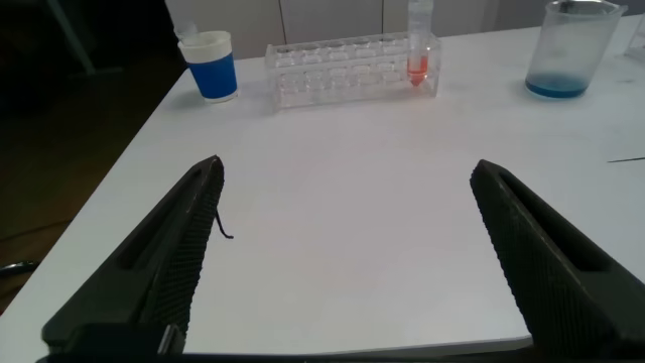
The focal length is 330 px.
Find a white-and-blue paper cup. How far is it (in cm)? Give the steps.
Pixel: (207, 53)
Endpoints: (203, 32), (212, 101)
Size in the image = √((212 - 203)² + (101 - 32)²) = 70 px
True size ≈ 10.8 cm
Depth = focal length × true size / size in the image = 330 × 10.8 / 70 = 50.9 cm
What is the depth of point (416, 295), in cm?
24.0
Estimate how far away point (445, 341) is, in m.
0.21
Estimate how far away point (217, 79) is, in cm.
49.3
